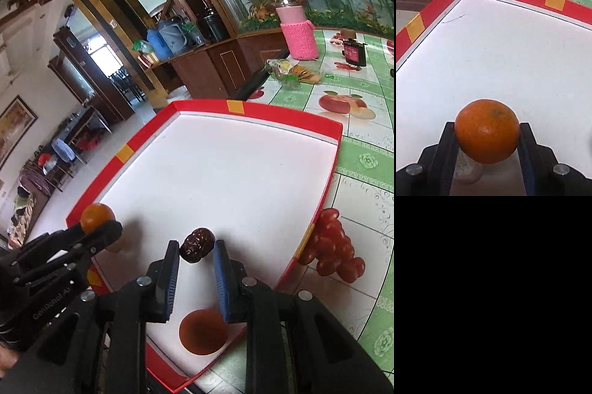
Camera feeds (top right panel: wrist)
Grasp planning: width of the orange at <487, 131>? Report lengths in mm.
32 millimeters.
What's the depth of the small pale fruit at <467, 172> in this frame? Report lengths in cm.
11.6 centimeters.
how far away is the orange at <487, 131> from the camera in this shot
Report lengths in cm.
9.8 centimeters.
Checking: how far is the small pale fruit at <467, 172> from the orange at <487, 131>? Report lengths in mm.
37 millimeters.
